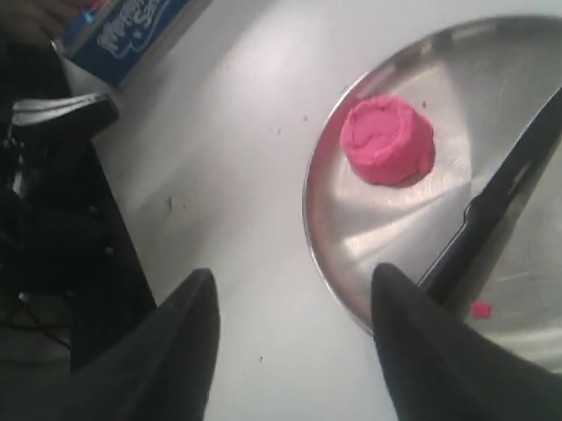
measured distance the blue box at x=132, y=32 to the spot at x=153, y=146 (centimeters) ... 19
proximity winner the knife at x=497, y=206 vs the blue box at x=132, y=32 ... knife
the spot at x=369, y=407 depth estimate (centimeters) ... 30
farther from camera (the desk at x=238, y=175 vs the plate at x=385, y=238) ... desk
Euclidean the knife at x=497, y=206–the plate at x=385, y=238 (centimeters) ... 8
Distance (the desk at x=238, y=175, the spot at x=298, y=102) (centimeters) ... 10
